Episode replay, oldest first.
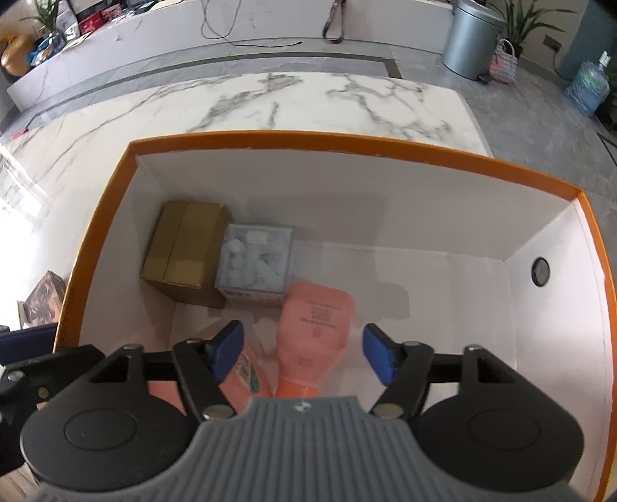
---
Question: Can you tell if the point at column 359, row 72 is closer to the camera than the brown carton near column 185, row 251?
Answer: No

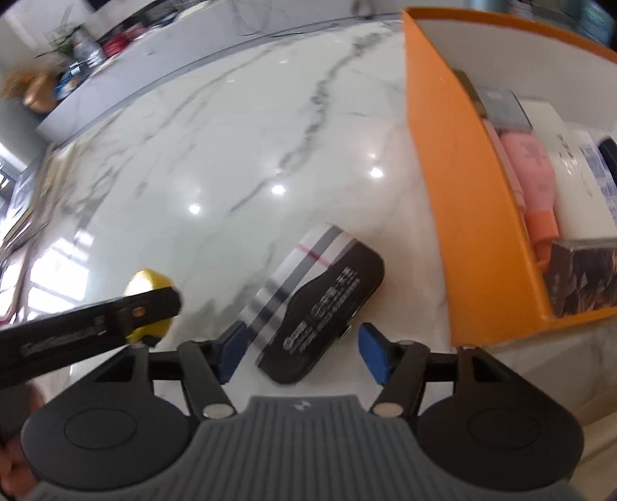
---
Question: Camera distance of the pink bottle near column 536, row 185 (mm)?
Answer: 144 millimetres.

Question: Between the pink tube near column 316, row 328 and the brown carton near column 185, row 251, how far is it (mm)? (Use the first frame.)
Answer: Roughly 91 millimetres in a straight line.

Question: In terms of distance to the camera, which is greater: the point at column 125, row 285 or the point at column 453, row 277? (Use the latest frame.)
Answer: I'd go with the point at column 125, row 285.

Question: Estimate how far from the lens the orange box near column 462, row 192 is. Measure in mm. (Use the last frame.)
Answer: Around 121 millimetres.

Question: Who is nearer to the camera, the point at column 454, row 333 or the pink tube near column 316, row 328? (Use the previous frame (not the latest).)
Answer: It looks like the pink tube near column 316, row 328 is nearer.

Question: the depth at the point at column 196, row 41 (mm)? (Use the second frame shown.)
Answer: About 1202 millimetres from the camera.

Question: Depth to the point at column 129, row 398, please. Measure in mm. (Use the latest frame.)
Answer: I'd estimate 54 millimetres.

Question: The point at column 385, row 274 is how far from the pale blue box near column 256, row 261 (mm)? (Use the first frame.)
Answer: It comes to 100 millimetres.

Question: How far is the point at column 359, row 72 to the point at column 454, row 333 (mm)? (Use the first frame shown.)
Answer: Close to 1186 millimetres.

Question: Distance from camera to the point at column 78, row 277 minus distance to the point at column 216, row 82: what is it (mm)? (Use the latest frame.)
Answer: Looks like -75 millimetres.

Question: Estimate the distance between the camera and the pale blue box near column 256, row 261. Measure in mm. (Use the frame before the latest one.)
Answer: I'd estimate 178 millimetres.

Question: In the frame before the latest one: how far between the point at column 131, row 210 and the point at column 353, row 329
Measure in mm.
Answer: Somewhere around 168 millimetres.

